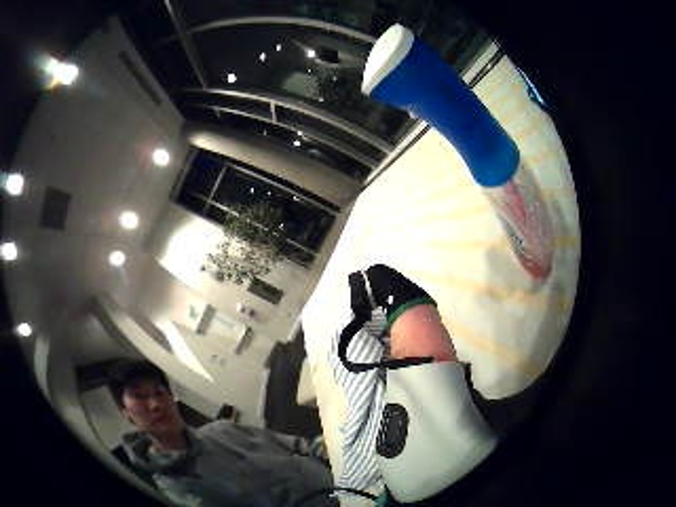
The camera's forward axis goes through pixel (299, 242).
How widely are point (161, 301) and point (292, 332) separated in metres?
3.080

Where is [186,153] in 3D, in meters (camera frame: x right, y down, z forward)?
(-2.542, -2.011, 2.913)

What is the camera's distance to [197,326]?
2.947 m

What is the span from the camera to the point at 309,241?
11.820 feet

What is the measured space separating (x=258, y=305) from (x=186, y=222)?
2.305 meters

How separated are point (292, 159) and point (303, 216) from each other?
140.3 centimetres

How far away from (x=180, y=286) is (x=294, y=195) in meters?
3.263

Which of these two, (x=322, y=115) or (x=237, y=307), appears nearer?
(x=322, y=115)

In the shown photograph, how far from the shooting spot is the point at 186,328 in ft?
9.550

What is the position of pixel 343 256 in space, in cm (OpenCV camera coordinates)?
(22.8, 7.6, 84.3)

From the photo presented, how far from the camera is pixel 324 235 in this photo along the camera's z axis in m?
3.644

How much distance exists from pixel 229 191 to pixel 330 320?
11.978 ft

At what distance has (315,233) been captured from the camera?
3.627m

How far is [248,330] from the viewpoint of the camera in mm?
3136

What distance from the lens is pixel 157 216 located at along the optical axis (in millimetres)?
2868

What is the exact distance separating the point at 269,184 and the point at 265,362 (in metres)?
4.028

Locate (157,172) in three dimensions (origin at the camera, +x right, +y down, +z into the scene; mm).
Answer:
(-2766, -1364, 2352)

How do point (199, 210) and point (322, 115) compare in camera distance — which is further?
point (199, 210)

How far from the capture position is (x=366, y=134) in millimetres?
1758

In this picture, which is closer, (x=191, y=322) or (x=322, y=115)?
(x=322, y=115)

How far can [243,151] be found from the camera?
8.022 feet
